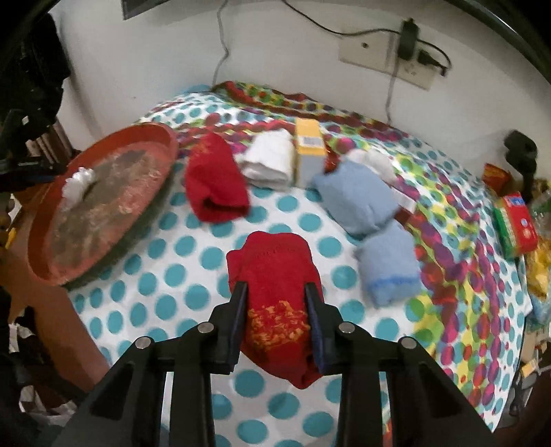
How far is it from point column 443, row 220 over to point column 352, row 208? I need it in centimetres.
15.9 cm
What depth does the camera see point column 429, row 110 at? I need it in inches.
Its depth is about 10.4 in.
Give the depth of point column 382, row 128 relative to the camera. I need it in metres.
The camera is 0.334 m from point column 382, row 128.
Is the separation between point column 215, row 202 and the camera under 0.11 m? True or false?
False
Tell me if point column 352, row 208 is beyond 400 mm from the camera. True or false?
False
